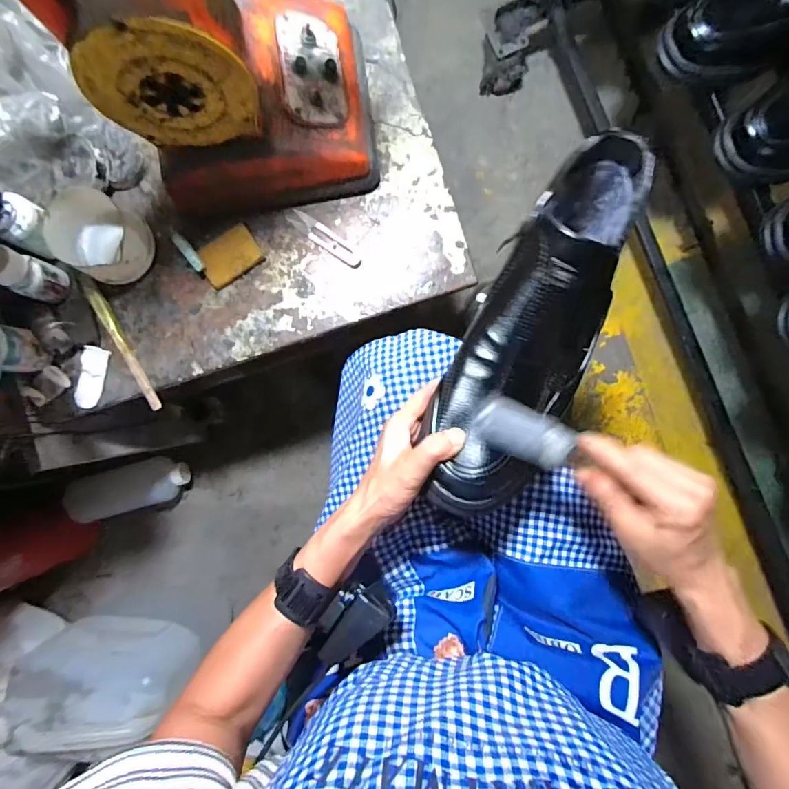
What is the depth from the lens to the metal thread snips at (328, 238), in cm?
51.3
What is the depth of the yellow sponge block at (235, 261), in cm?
51.8
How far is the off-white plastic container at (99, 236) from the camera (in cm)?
50.3
